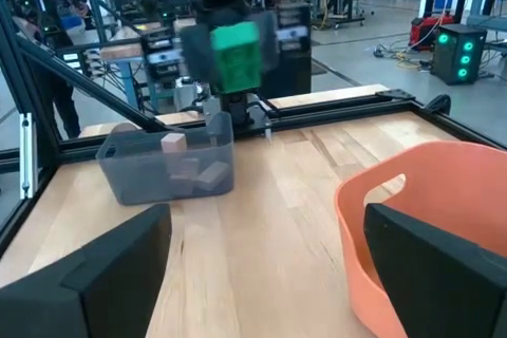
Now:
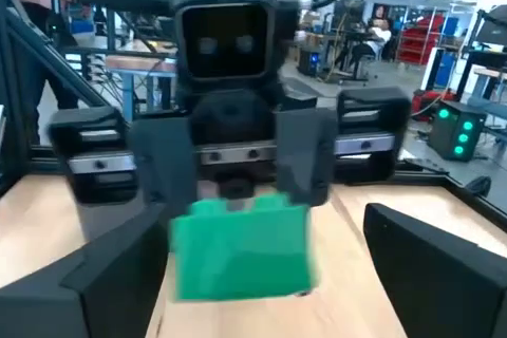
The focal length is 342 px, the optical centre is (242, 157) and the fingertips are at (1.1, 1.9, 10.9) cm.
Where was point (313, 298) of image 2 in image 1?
[292, 210]
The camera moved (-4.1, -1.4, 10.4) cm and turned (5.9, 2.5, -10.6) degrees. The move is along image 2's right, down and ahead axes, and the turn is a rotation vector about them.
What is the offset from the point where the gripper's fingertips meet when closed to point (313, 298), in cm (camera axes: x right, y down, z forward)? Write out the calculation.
In image 1: (292, 210)
Lens distortion: small
Corrected for the turn = (292, 210) rotated by (-5.9, -2.5, 10.6) degrees = (264, 253)
Parallax in x = 264 - 313 = -49 px
Pixels from centre = 264 - 242 = 22 px
Depth = (focal length * move right - pixels from centre * move ahead) / parallax = (342 * (-4.1) - 22 * 10.4) / (-49) = (-1402.2 - 228.8) / (-49) = -1631 / (-49) = 33.3 cm
Right of the camera ≈ 6.9 cm
Down from the camera ≈ 13.9 cm
From the fingertips = (right, down, depth) - fingertips = (6.9, 13.9, 33.3) - (1.1, 1.9, 10.9) = (5.8, 12.0, 22.4) cm
Would the fingertips close on that exact spot? no
